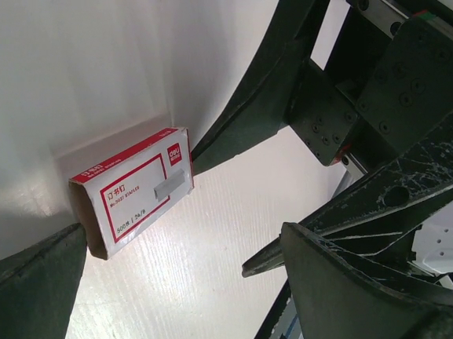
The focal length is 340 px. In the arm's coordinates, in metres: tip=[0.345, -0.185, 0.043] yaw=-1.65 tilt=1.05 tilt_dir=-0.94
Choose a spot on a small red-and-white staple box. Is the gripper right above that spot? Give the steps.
Small red-and-white staple box: at (133, 192)
Where the gripper would land: (138, 217)
Gap right in the picture ≈ -0.002 m
Gap up in the picture ≈ 0.013 m
Picture right, in the arm's axes = (cos(yaw), sin(yaw)) = (cos(-1.65), sin(-1.65)) = (-0.079, -0.997)
Picture up, in the arm's axes = (-sin(yaw), cos(yaw)) = (0.997, -0.079)
Move = gap right × picture right + gap up × picture up = -0.002 × (-0.079, -0.997) + 0.013 × (0.997, -0.079) = (0.013, 0.001) m
Goal = tip + move = (0.345, -0.185) + (0.013, 0.001) = (0.358, -0.184) m
Distance to move = √(0.013² + 0.001²) = 0.013 m
Lined up (within 0.02 m)? 0.013 < 0.02, so yes
